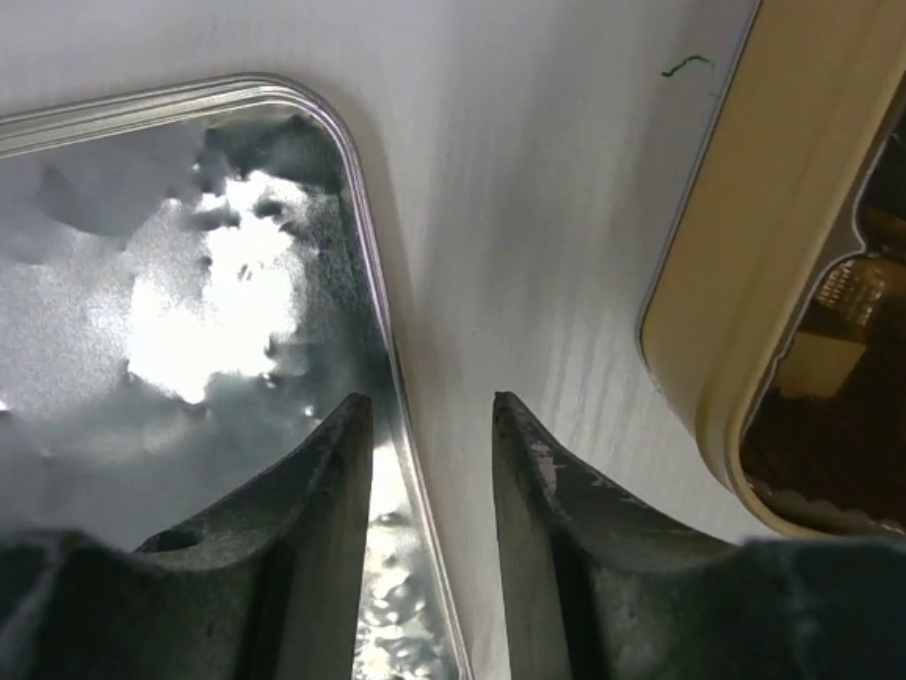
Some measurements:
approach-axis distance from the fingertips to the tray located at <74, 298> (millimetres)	28
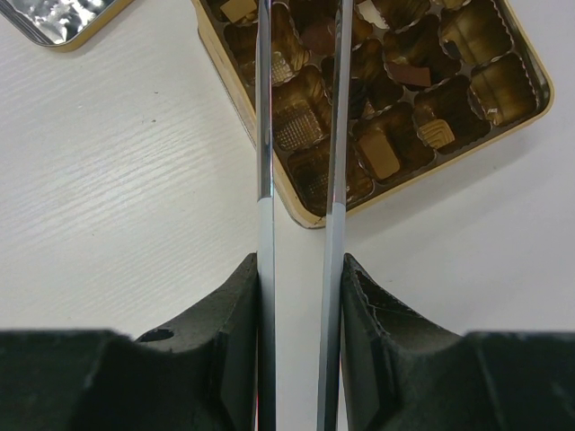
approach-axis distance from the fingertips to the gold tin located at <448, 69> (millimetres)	152
